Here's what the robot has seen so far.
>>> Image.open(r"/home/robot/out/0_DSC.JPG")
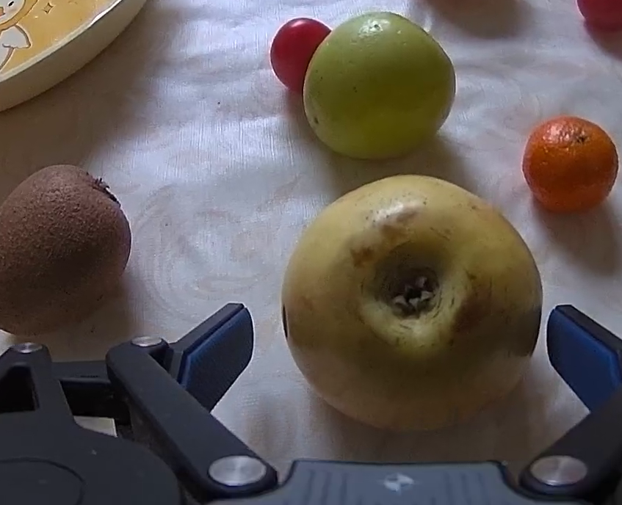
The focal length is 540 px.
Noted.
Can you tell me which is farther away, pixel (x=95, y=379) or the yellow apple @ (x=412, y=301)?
The yellow apple @ (x=412, y=301), it's more distant.
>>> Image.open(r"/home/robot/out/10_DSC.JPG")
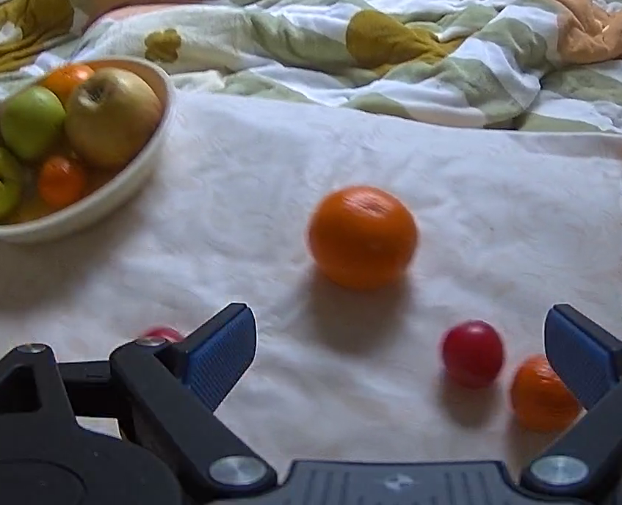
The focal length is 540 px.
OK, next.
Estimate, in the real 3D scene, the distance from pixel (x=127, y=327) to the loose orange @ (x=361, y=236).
Close to 0.141 m.
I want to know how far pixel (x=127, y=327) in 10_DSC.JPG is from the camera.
Roughly 0.295 m from the viewpoint.
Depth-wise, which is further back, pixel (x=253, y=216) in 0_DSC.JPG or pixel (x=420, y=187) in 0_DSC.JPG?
Pixel (x=253, y=216) in 0_DSC.JPG.
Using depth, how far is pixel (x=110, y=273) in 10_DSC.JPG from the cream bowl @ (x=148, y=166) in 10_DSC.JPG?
0.076 m or so.
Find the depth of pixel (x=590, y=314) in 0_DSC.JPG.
0.167 m from the camera.
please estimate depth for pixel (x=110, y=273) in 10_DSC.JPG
About 0.321 m.
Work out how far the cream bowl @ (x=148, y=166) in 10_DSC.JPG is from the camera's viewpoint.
It's 0.349 m away.
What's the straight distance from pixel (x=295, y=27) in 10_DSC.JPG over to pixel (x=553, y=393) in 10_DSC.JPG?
Just about 0.683 m.
